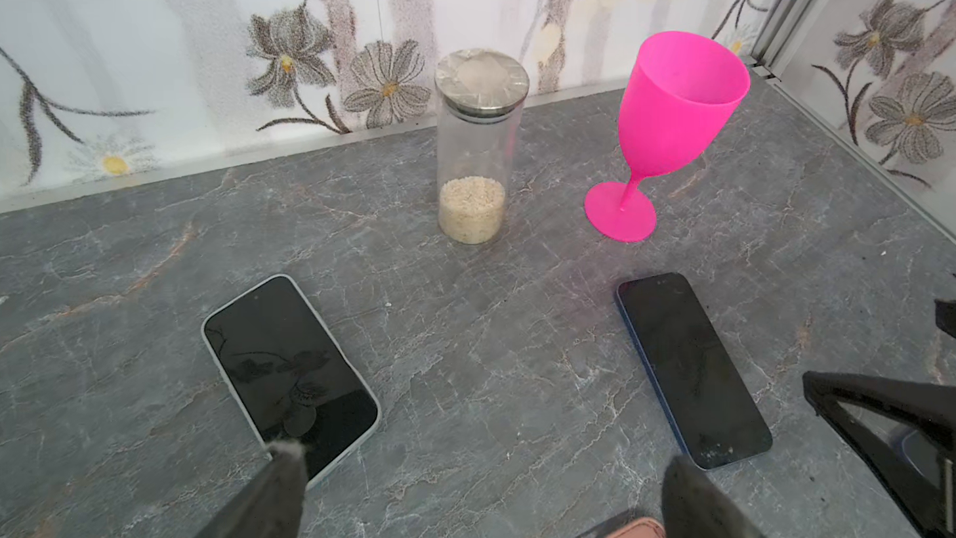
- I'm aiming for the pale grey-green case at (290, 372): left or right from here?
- Left
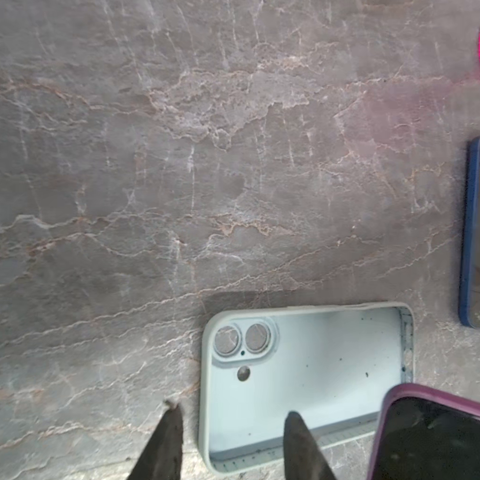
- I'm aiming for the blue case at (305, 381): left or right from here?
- Right
